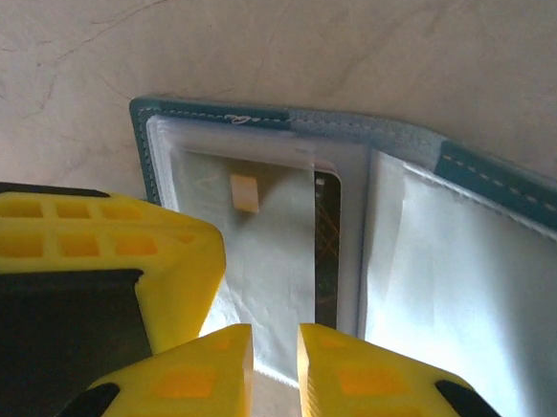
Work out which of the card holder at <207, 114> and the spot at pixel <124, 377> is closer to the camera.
the spot at pixel <124, 377>
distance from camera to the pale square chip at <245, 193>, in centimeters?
10.8cm
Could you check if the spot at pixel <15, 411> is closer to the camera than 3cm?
no
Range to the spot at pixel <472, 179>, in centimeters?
8.1cm
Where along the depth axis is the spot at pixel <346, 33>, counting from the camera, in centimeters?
8.4cm
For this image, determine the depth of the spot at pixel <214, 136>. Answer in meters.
0.104m
